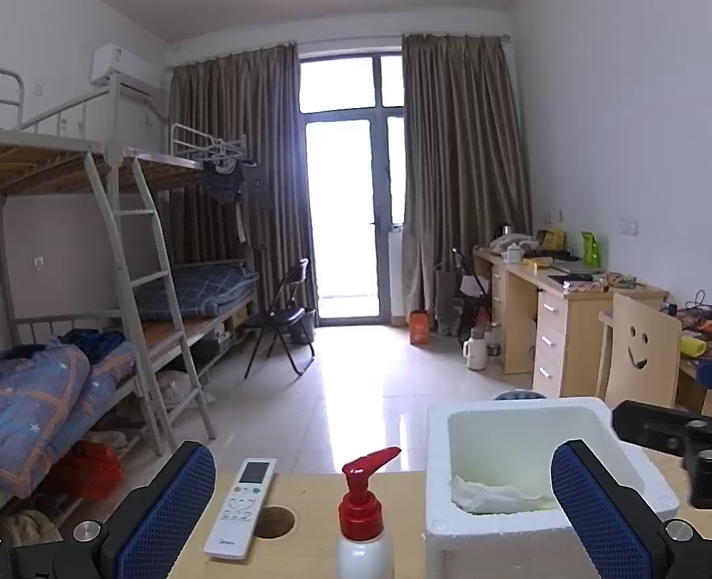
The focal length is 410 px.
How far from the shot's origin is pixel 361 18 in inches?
129.87

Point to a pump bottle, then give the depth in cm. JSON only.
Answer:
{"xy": [367, 566], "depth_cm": 20.8}

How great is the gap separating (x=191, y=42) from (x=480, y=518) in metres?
4.538

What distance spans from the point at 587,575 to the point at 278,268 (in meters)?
3.605

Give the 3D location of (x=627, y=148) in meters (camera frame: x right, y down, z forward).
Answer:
(1.418, -0.786, 1.730)

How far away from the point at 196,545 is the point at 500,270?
2522mm

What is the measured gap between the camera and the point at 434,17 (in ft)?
10.638

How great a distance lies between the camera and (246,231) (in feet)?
10.790

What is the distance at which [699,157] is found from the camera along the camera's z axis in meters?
1.165

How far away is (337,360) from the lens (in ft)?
9.819

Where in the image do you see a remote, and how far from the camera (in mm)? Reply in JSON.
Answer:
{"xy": [242, 507], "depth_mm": 419}

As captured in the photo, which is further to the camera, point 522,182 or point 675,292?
point 522,182

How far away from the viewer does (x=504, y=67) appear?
322.4 centimetres

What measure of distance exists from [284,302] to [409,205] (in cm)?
136.7

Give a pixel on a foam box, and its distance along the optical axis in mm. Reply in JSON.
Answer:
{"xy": [518, 566], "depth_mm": 194}

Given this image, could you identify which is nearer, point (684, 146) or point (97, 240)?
point (684, 146)

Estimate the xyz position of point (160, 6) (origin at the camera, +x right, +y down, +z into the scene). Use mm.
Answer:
(-1747, -2521, 2650)

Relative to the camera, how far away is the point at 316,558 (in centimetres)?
35.9

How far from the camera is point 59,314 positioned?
7.256ft

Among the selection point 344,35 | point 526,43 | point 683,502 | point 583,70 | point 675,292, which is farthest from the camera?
point 344,35
